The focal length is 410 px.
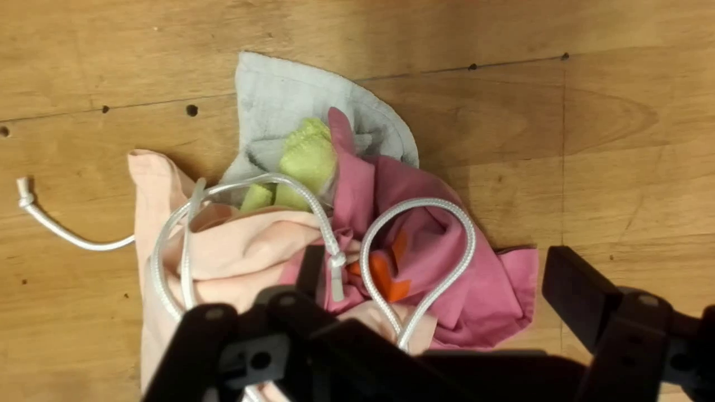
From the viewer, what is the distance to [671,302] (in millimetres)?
357

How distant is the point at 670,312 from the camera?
0.364 feet

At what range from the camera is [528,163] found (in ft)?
1.087

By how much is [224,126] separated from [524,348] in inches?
12.79

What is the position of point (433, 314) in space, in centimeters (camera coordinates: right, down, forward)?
(6.0, 8.9, 32.8)

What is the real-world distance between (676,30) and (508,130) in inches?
5.40

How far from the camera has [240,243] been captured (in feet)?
0.821

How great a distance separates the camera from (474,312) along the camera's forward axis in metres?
0.354

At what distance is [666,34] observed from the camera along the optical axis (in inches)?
11.94

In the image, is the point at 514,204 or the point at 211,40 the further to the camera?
the point at 514,204

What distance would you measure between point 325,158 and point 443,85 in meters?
0.113

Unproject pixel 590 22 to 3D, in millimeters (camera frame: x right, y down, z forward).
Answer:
(171, -134, 303)

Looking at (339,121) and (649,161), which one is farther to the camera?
(649,161)

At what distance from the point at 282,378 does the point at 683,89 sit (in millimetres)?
361

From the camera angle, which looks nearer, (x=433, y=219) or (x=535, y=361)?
(x=535, y=361)

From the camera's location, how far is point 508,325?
0.357 metres

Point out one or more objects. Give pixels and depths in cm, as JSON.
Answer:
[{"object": "white cloth", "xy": [273, 90], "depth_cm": 31.9}, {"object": "pink cloth", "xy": [475, 302], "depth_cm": 35.1}, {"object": "yellow-green cloth", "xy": [307, 156], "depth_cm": 27.9}]

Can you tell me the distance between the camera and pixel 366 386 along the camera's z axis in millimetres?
79
